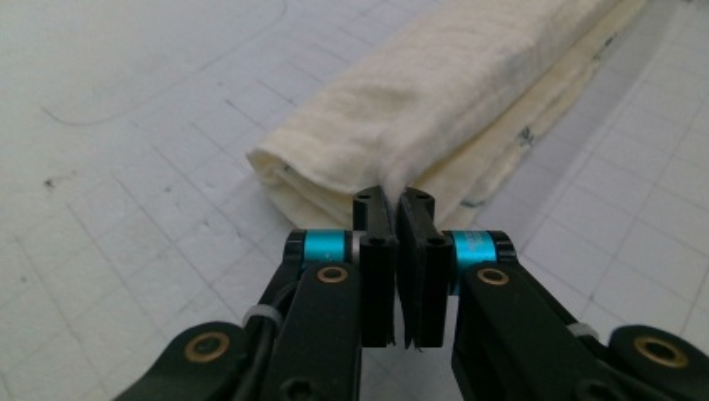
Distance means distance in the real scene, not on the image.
The distance of the point at <542, 142> from the point at <509, 264> is about 0.097 meters.
From the camera's viewpoint, the farther of the point at <300, 228> and the point at <231, 338> is the point at <300, 228>.
Relative to the camera, the point at <582, 179> sits at a depth of 0.141 meters.
